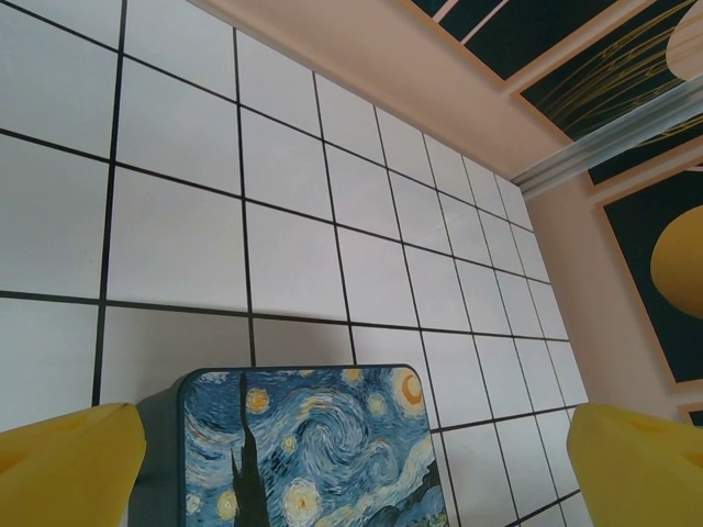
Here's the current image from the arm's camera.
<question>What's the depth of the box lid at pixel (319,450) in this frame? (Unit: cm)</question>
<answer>23.1 cm</answer>
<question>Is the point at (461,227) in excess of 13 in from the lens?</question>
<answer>Yes</answer>
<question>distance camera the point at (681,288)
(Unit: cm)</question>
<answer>65.9 cm</answer>
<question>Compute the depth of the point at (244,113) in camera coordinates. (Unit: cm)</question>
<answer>39.6 cm</answer>
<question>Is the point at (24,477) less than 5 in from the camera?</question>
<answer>Yes</answer>
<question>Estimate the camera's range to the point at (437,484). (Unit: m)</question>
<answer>0.281 m</answer>
